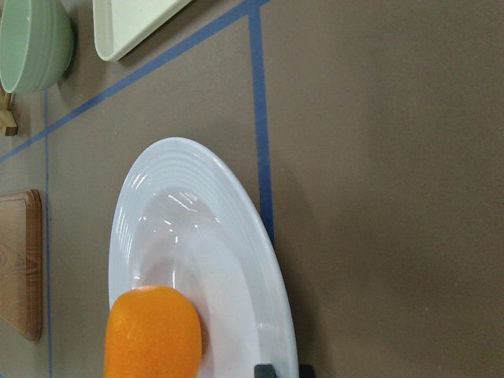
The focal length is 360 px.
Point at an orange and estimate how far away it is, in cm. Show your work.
Pixel: (153, 340)
Endpoints: (106, 331), (200, 331)
Size in the image = 200 - 106 = 94 px
Real size ≈ 5.5 cm
Distance from the camera = focal length × real size / size in the image = 360 × 5.5 / 94 = 21.1 cm
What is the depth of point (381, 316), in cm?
17.3
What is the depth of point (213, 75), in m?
0.26
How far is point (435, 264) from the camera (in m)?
0.16
